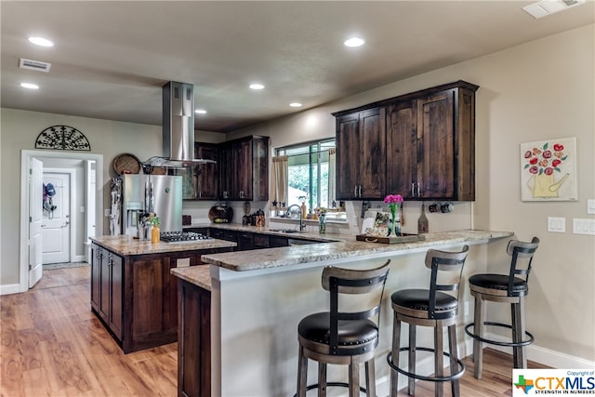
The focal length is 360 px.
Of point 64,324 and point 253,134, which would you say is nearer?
point 64,324

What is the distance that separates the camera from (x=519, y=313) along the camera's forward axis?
2760 mm

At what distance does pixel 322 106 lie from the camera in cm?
524

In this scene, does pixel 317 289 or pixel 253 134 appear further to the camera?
pixel 253 134

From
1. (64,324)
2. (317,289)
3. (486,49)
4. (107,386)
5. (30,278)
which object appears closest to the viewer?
(317,289)

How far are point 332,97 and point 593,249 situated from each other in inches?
127

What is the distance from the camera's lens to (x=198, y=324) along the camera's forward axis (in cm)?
217

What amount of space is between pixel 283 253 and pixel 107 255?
2497 mm

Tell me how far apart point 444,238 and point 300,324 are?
1.53m

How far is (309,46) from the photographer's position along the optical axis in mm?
3180

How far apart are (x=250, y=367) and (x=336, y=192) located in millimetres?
2890

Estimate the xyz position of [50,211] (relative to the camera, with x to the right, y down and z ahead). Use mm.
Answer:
(-5250, 277, 7758)

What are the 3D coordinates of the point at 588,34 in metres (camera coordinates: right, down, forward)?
(2.26, -1.27, 2.84)

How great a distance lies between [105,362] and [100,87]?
9.99ft

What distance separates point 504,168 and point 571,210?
2.07 feet

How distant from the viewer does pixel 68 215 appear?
7984mm

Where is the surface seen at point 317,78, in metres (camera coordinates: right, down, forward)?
(0.22, -1.33, 4.05)

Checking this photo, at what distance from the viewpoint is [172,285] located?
11.6 feet

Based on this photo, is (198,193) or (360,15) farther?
(198,193)

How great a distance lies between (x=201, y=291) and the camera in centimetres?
213

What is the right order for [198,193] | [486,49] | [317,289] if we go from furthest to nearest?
[198,193] → [486,49] → [317,289]

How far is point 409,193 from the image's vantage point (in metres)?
3.72

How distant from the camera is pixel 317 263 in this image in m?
2.24
